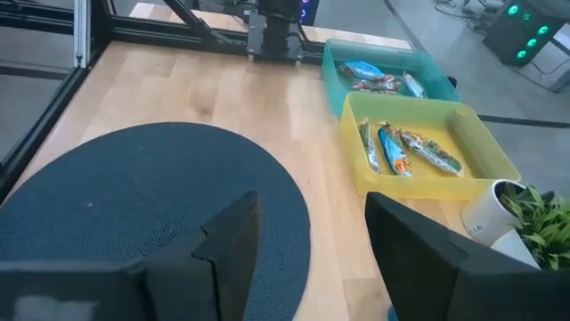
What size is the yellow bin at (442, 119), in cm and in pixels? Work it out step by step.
Actual span ~ 27.2 cm
Edges: (342, 141), (508, 158)
Span in the image = sqrt((508 - 342)**2 + (158 - 141)**2) = 167 px
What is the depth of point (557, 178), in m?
1.931
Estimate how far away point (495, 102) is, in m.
2.459
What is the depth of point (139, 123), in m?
0.468
